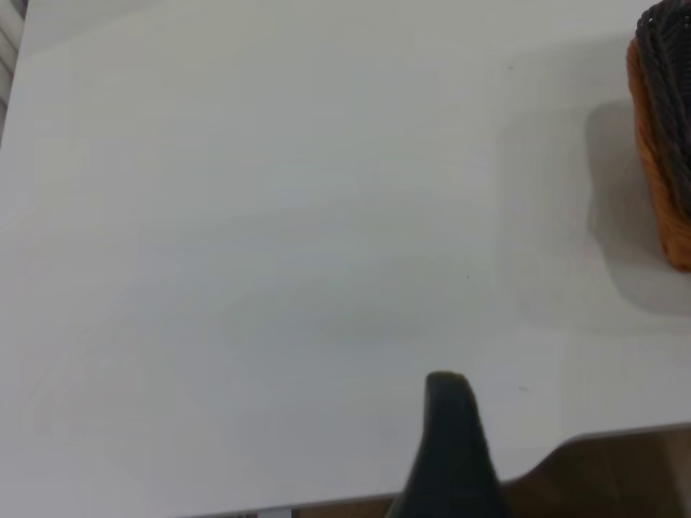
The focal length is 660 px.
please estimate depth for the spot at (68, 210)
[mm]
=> About 573 millimeters
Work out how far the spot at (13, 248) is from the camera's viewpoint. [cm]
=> About 55.9 centimeters
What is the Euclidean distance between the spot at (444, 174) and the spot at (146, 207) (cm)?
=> About 25.7 centimeters
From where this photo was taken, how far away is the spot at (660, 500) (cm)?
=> About 108.7 centimeters
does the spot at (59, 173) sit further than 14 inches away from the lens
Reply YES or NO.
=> YES
